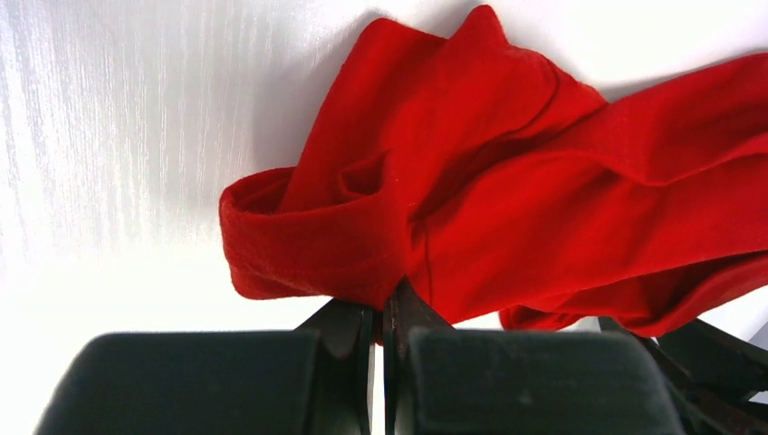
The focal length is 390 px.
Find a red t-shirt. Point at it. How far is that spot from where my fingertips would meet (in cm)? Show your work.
Where the fingertips would meet: pixel (375, 266), depth ≈ 14.9 cm
Red t-shirt: pixel (507, 181), depth ≈ 16.9 cm
Forward = object depth − fingertip depth = 16.9 − 14.9 = 2.0 cm
Right of the fingertips ≈ 5.7 cm
Down from the fingertips ≈ -3.4 cm
Total distance = √(forward² + right² + down²) = √(2.0² + 5.7² + (-3.4)²) = 6.9 cm
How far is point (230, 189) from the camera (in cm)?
12.2
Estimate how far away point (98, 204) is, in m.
0.12
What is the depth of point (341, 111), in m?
0.13
